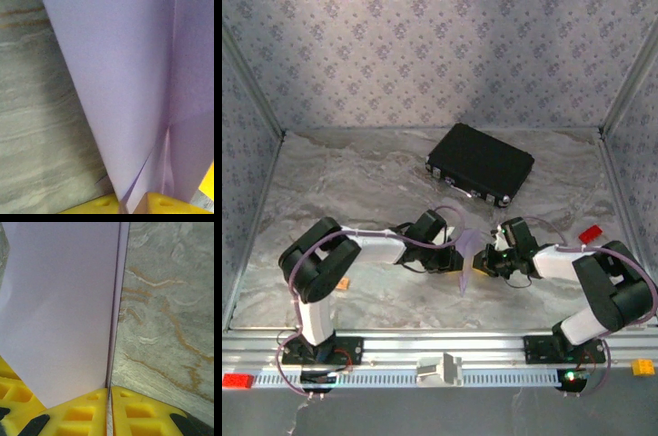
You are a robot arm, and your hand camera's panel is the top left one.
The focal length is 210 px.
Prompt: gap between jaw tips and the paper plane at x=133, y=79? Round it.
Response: About 6 centimetres straight-line.

